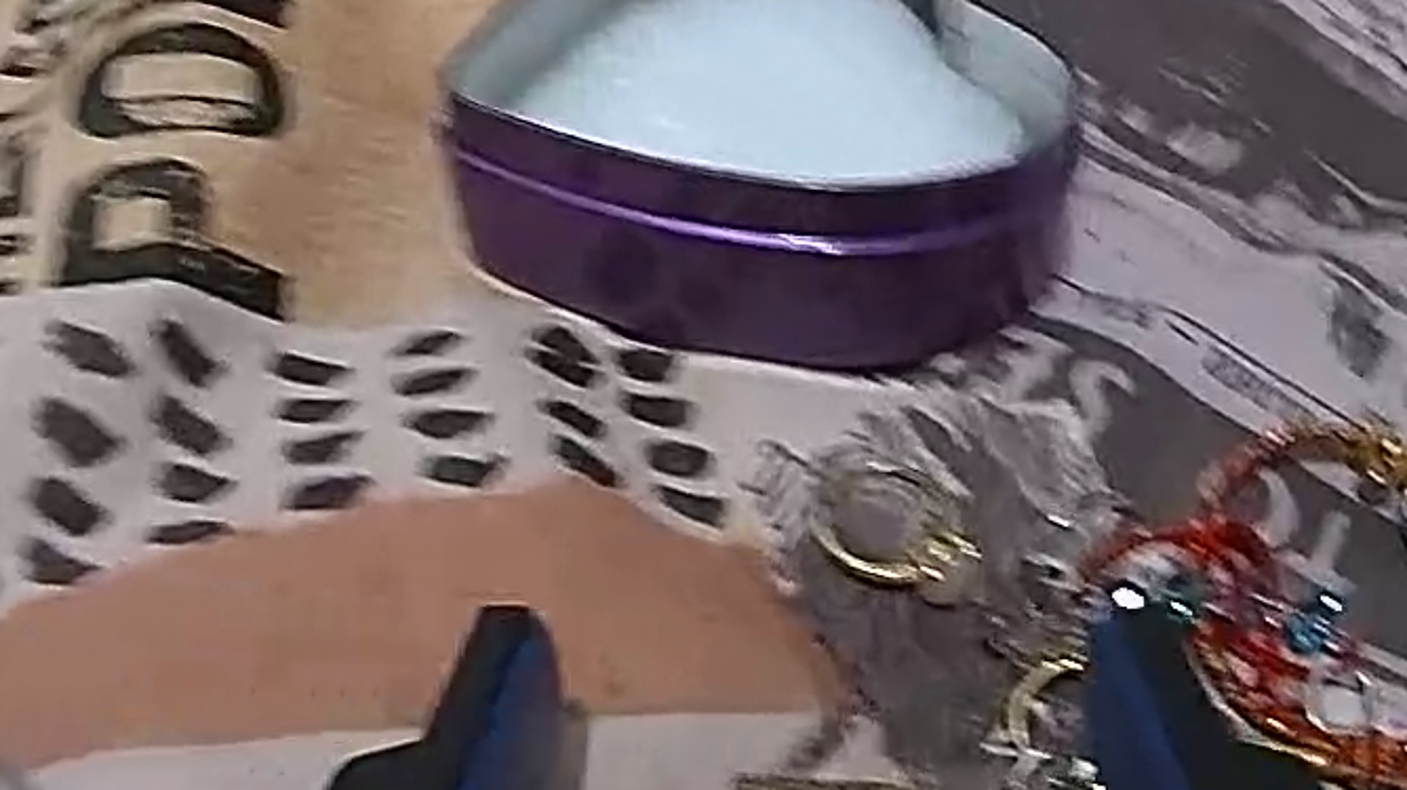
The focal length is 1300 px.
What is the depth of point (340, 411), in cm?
17.8
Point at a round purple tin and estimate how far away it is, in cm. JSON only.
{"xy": [677, 253], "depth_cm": 19.1}
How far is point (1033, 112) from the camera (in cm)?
20.5
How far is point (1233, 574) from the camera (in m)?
0.176
